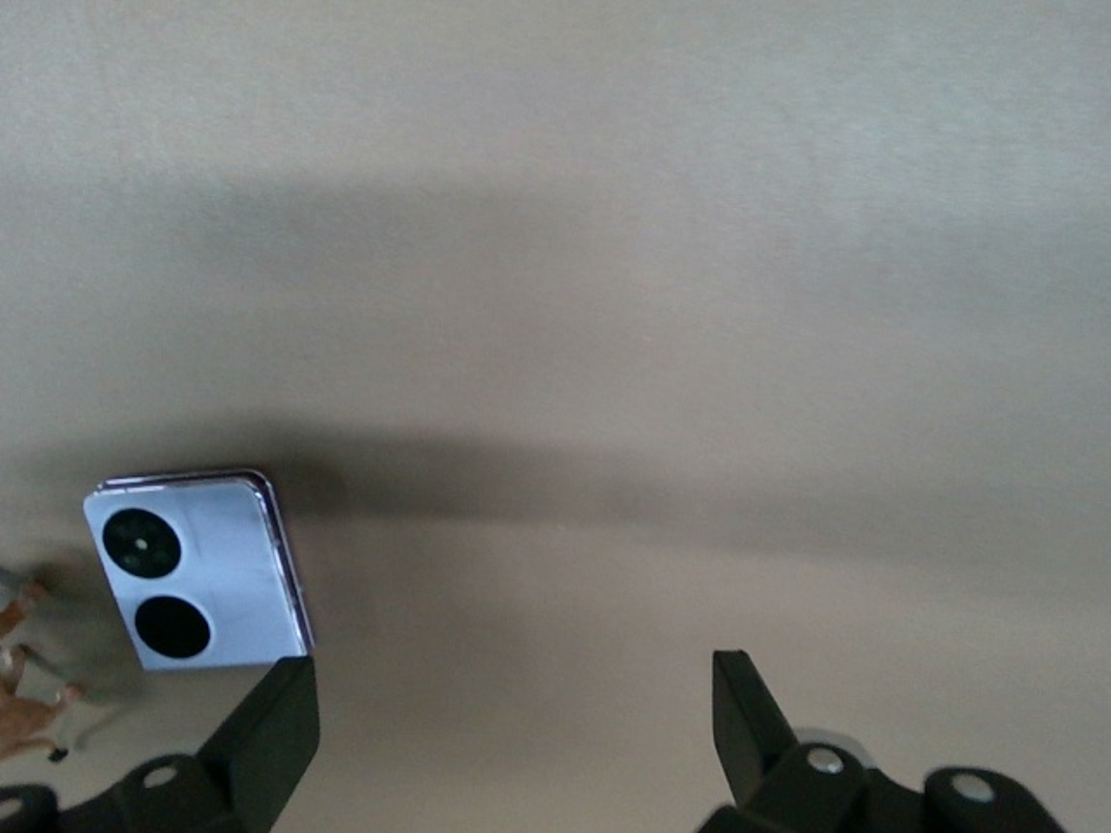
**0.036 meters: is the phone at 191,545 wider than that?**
Yes

